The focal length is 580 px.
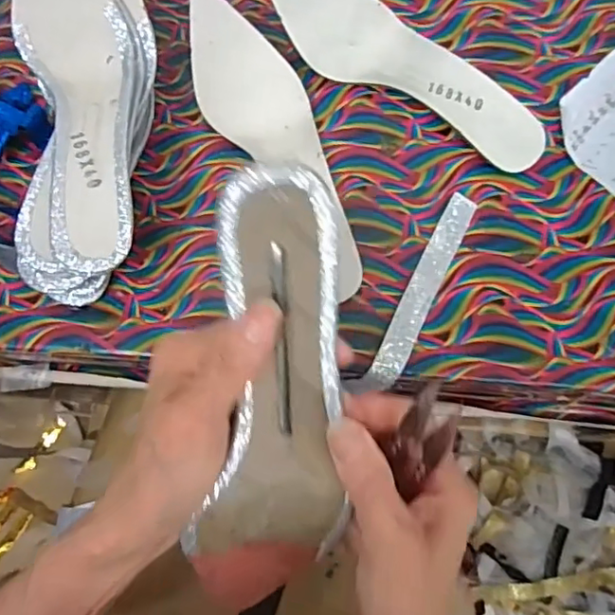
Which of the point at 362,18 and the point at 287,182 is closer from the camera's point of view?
the point at 287,182

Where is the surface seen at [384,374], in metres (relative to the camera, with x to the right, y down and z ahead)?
(0.052, 0.046, 0.408)

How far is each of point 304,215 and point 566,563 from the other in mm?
994

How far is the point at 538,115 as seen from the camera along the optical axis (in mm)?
459

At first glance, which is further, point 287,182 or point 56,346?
point 56,346

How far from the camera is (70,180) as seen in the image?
1.220ft

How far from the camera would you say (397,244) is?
43.3 centimetres

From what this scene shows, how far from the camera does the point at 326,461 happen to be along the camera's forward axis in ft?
0.892

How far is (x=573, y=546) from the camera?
3.352ft

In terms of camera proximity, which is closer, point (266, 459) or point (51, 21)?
point (266, 459)

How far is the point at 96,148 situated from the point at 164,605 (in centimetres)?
33.5

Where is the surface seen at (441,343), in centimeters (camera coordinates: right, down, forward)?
(9.3, 2.4, 41.5)

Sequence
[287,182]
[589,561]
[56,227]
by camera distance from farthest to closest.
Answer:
[589,561] > [56,227] > [287,182]

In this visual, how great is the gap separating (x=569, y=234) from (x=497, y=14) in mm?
200

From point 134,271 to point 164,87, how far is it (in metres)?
0.162

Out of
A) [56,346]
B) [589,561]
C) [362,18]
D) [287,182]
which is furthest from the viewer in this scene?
[589,561]

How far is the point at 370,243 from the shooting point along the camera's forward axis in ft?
1.421

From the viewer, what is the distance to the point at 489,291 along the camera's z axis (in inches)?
16.75

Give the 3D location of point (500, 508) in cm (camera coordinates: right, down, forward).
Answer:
(32.1, 33.4, 101.3)

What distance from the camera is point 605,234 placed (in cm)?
43.9

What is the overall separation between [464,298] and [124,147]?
0.856ft

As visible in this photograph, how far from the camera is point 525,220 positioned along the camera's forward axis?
0.440 m

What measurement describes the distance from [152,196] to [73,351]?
132 mm
